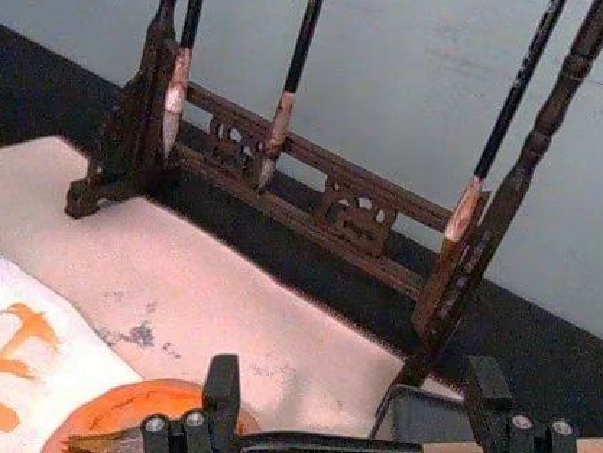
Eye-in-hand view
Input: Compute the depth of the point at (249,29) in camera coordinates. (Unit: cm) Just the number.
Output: 54.0
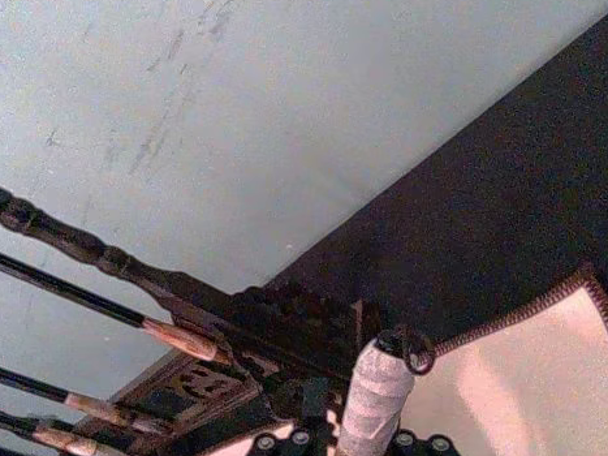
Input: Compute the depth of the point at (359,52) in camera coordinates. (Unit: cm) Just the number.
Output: 32.0
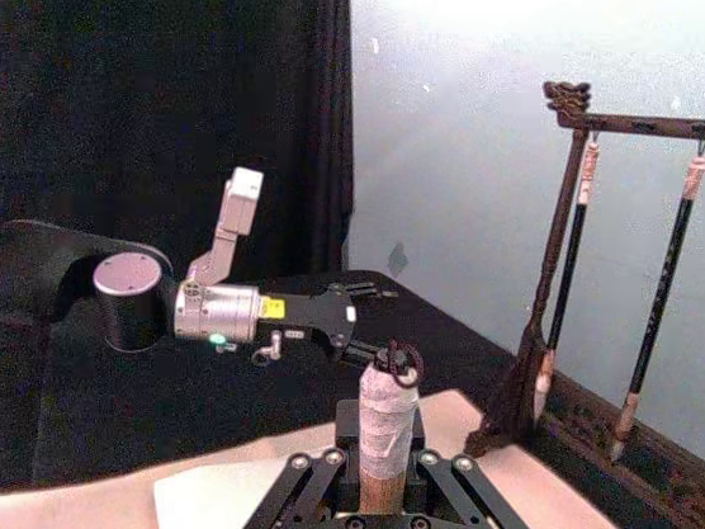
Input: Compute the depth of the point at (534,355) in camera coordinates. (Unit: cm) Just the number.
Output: 48.9
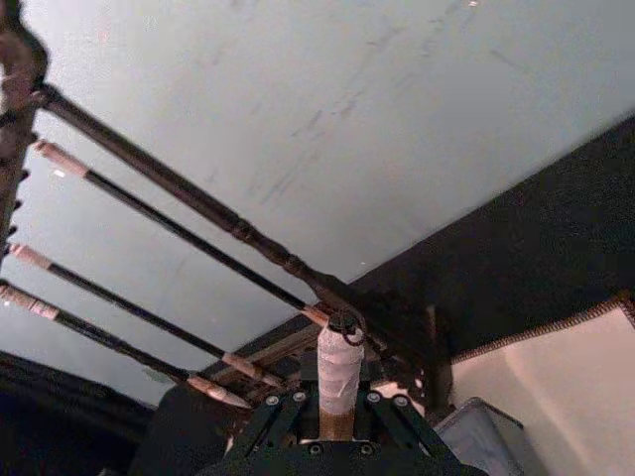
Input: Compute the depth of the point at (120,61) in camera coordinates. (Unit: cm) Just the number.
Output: 34.9
